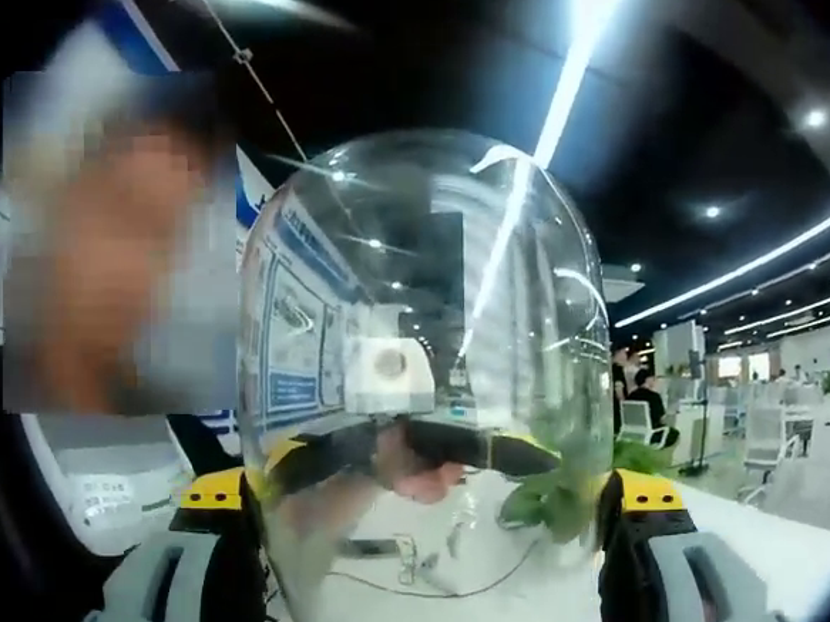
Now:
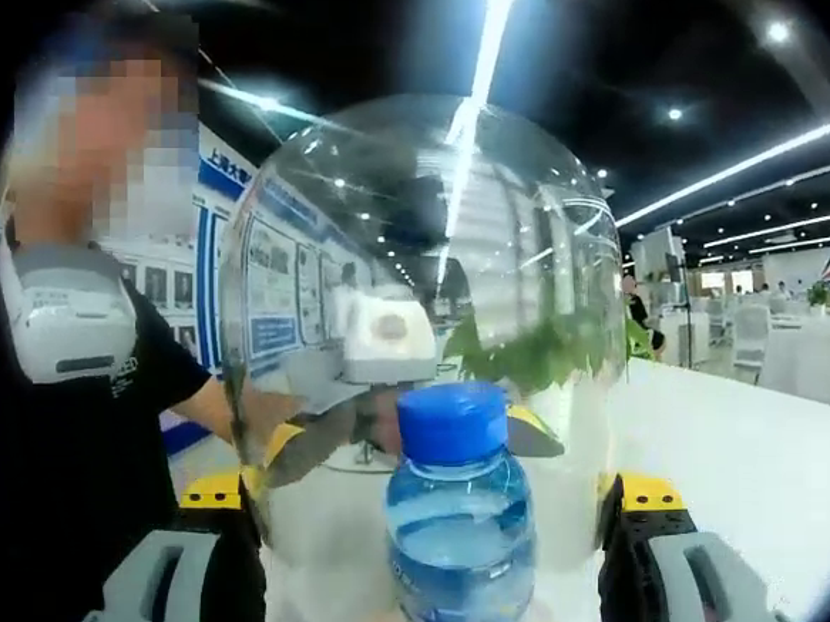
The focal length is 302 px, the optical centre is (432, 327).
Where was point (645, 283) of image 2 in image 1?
[665, 377]
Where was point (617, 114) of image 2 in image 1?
[657, 209]
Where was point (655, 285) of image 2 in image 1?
[674, 379]
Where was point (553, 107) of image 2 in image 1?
[597, 200]
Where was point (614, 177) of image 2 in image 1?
[647, 269]
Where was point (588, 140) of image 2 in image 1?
[630, 232]
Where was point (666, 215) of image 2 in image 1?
[691, 306]
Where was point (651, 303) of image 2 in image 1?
[669, 398]
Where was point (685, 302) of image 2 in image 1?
[703, 398]
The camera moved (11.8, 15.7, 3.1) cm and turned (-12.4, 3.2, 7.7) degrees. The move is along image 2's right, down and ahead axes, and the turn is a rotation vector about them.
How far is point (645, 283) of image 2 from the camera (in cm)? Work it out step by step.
Same point in image 1: (665, 377)
Lens distortion: too large to triangulate
Depth by eye ≈ 366.1 cm
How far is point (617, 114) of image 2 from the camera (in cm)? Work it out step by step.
Same point in image 1: (657, 209)
Lens distortion: too large to triangulate
Depth by eye ≈ 189.2 cm
